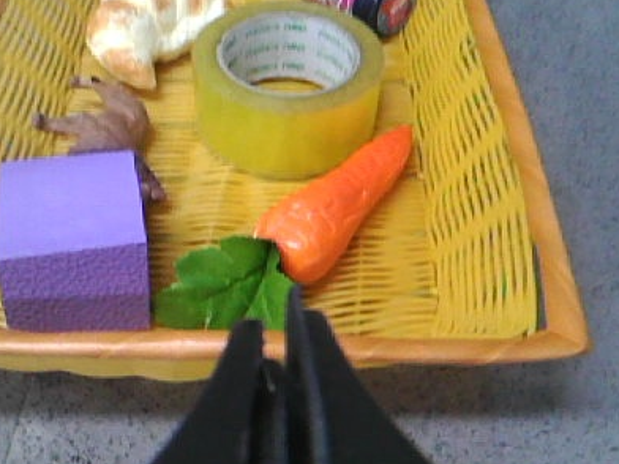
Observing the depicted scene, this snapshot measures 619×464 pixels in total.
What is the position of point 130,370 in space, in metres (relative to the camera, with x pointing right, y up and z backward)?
(-0.070, -0.054, -0.306)

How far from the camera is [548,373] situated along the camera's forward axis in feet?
1.228

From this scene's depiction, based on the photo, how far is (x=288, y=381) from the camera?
0.316 feet

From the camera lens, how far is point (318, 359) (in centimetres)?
9.9

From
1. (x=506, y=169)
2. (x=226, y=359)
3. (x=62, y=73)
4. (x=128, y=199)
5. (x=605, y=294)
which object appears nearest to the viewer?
(x=226, y=359)

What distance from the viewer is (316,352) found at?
0.100 meters

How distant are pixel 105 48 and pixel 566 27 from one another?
1.092 feet

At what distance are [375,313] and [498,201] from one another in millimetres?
78

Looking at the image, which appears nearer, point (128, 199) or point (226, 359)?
point (226, 359)

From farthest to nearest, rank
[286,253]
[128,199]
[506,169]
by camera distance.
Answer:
[506,169] > [286,253] > [128,199]

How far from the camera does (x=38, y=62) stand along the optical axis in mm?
461

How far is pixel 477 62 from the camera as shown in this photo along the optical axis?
1.401ft

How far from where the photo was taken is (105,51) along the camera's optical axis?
46.0 centimetres

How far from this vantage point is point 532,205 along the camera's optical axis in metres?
0.349

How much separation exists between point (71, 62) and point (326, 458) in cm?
45.7

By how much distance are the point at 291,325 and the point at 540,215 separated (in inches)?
10.05

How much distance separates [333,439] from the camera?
82mm

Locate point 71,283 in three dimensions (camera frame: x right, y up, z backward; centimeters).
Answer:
(-9.8, -2.1, -31.8)

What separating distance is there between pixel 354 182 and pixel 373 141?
0.145 feet

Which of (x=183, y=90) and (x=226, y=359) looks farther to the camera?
(x=183, y=90)

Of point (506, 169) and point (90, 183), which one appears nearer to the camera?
point (90, 183)

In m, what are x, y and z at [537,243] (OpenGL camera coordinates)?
(0.096, -0.005, -0.336)

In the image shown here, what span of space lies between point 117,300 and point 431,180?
18.8 cm
